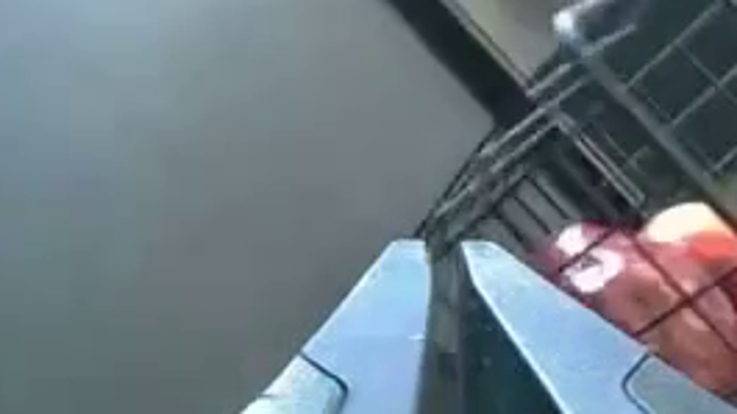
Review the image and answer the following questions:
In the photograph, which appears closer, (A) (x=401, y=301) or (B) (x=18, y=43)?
(A) (x=401, y=301)

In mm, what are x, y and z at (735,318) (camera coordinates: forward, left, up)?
(325, -131, -39)

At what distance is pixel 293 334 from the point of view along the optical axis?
29.4 centimetres

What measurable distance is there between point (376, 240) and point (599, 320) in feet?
0.880

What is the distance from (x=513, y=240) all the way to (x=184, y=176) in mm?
166

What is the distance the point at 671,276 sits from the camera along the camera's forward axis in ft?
1.059

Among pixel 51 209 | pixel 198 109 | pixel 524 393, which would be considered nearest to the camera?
pixel 524 393

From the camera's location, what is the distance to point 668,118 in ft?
1.479

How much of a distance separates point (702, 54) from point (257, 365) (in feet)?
0.923

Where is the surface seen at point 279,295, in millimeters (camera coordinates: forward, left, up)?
(301, 29, -29)

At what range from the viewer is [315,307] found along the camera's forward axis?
0.308 m

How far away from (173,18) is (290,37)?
0.205ft

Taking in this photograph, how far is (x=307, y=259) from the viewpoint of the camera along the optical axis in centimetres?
32.0

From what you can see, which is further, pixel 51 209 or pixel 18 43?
pixel 18 43

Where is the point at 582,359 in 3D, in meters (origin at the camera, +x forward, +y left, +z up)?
(0.075, -0.018, -0.012)

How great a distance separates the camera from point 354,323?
0.270ft

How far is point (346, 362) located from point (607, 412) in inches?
0.82

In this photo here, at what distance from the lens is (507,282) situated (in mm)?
92

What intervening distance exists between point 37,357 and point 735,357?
223 millimetres

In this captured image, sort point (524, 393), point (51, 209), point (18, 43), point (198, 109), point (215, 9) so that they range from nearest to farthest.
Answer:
point (524, 393)
point (51, 209)
point (18, 43)
point (198, 109)
point (215, 9)

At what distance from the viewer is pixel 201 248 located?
29.2 cm

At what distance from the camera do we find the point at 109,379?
0.242 meters
